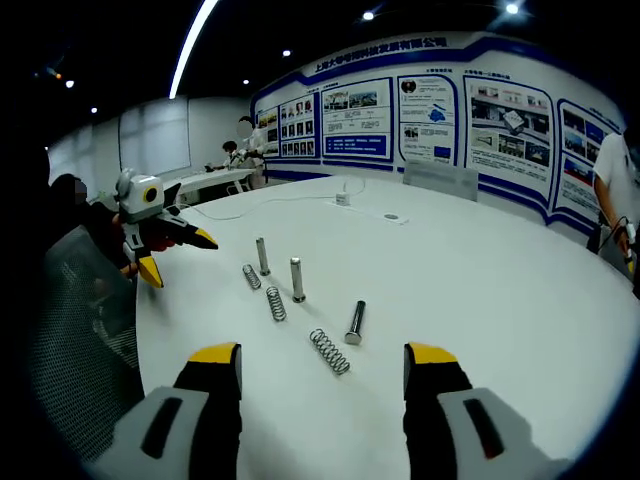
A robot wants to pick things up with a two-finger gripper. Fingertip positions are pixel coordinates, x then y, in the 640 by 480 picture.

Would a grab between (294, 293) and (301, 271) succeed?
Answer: Yes

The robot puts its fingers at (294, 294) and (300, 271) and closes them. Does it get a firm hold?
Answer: Yes

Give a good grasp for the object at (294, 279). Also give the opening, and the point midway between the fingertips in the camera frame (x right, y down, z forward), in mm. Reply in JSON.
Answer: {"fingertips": [[283, 281], [312, 281]], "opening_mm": 34, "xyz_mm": [-31, 41, 250]}

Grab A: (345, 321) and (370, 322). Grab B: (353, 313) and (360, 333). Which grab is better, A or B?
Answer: A

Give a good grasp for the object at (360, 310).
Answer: [[343, 321], [371, 324]]

